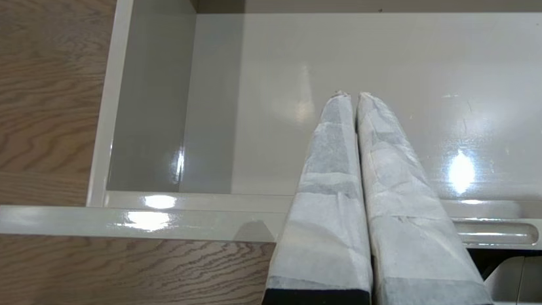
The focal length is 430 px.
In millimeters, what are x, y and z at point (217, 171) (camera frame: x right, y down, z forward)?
(-61, 22, 519)

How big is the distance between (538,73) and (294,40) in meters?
0.30

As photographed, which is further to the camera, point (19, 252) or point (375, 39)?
point (19, 252)

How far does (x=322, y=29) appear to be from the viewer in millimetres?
528

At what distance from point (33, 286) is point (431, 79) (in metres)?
0.91

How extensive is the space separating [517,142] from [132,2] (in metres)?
0.44

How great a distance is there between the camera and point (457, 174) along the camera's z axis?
466 millimetres

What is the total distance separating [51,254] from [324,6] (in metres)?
0.79

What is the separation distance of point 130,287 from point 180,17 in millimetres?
617

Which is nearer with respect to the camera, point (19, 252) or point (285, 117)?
point (285, 117)

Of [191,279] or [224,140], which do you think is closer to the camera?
[224,140]

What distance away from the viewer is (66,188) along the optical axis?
3.231 ft

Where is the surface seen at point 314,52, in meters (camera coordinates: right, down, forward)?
(0.057, -0.126, 0.525)

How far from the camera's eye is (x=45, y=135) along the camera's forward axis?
3.355ft

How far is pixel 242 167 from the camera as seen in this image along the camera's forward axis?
0.51 m

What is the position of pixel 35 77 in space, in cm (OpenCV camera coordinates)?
(-55.2, -17.9, 106.0)

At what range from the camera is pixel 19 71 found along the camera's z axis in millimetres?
1072

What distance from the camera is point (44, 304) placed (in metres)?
0.95

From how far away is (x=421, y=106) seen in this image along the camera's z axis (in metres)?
0.49

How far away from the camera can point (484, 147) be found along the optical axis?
0.47 metres

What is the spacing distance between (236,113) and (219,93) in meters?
0.04
